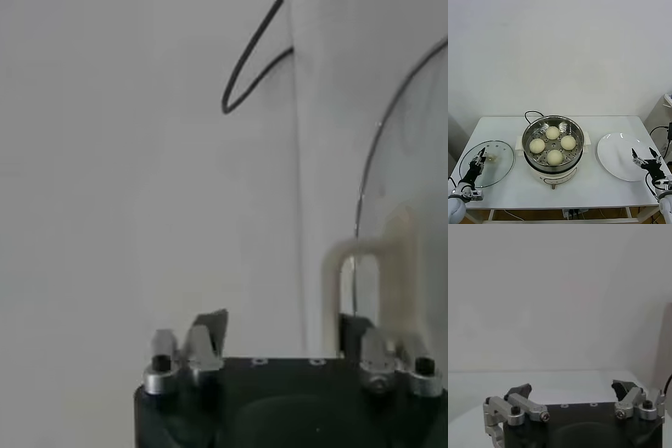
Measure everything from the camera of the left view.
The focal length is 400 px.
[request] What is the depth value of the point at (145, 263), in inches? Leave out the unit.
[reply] 22.3
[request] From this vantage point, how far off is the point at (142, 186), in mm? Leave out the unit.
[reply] 564
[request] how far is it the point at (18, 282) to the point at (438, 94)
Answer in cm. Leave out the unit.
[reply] 54.3
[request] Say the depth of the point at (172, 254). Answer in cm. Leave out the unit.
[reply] 56.8
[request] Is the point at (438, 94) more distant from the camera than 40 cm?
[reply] No.
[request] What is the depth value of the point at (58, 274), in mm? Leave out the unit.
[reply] 560
